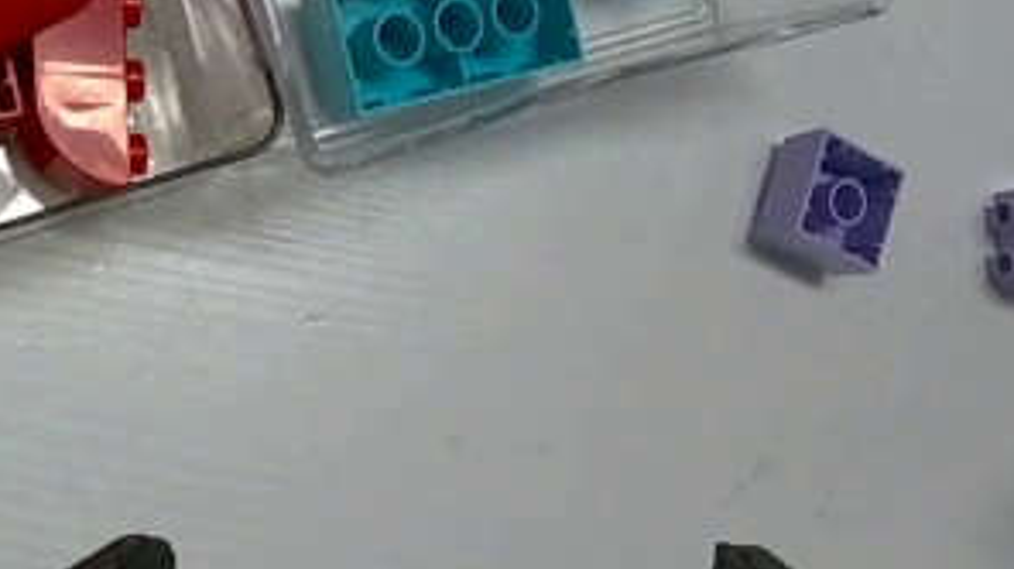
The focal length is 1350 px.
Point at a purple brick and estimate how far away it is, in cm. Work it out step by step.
Position in the image: (827, 203)
Edge pixels: (806, 273), (846, 142)
Apparent size = sqrt((846 - 806)^2 + (273 - 142)^2) = 137 px
Physical size: about 3.9 cm
Distance from the camera = focal length * physical size / apparent size = 1350 * 3.9 / 137 = 38.4 cm
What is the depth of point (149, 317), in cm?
32.1
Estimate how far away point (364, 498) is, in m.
0.346
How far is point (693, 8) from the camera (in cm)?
38.3
